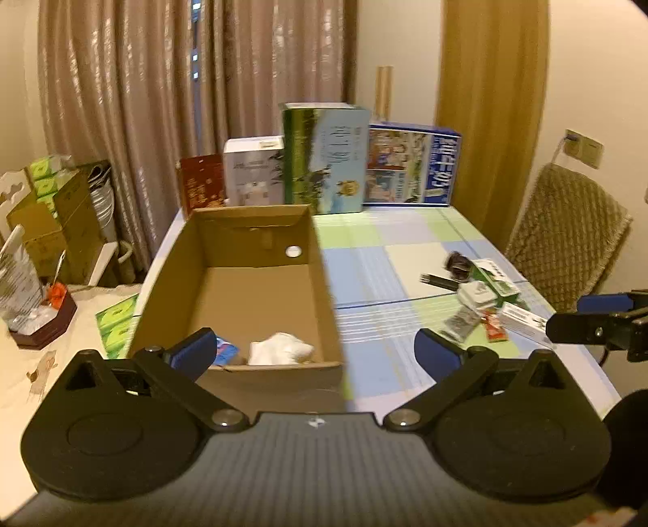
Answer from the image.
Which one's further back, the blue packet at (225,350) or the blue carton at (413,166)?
blue carton

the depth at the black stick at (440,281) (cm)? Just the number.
54.9

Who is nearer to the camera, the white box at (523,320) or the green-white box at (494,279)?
white box

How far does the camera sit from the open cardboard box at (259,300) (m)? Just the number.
0.506

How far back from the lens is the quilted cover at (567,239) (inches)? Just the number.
29.7

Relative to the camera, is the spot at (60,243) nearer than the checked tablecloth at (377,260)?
No

